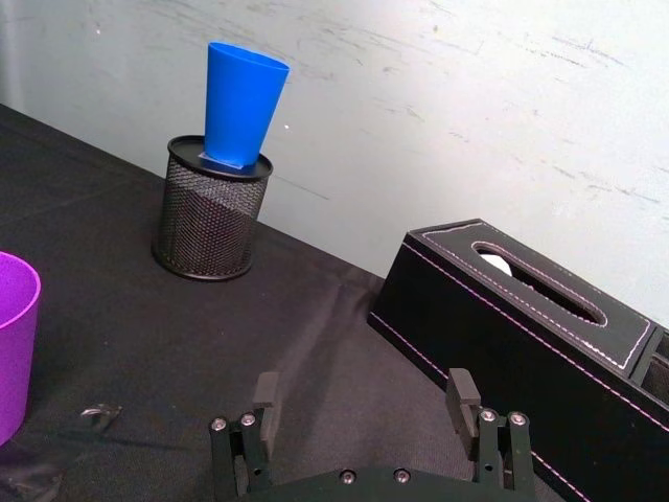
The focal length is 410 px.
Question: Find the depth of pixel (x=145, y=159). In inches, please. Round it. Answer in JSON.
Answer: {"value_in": 32}

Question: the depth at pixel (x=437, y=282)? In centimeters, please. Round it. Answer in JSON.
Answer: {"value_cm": 31}

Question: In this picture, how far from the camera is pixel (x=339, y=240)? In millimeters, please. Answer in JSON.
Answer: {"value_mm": 736}

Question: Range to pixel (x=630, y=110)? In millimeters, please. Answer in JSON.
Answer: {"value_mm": 519}

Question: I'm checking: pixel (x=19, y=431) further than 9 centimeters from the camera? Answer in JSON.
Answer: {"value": true}

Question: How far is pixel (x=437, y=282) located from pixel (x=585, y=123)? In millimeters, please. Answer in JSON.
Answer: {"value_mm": 396}

